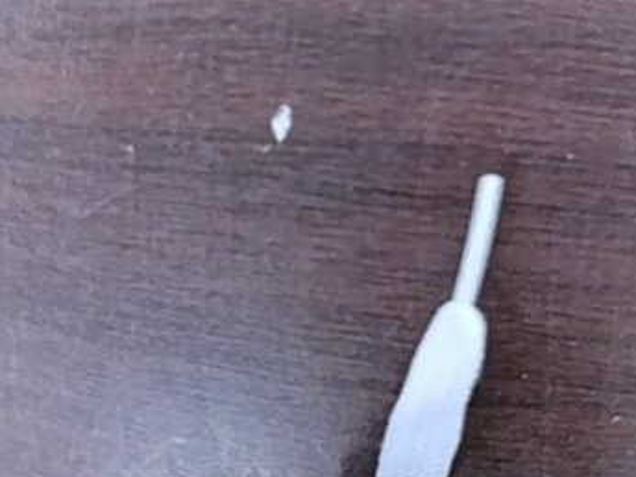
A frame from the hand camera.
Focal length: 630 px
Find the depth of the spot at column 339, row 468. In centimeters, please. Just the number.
9.8

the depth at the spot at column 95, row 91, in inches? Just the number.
4.0

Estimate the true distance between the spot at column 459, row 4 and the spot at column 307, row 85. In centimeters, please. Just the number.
2.5

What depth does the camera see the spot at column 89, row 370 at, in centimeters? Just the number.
10.8

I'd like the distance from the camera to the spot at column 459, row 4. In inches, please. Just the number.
3.3

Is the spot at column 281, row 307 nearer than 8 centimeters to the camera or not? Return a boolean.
False

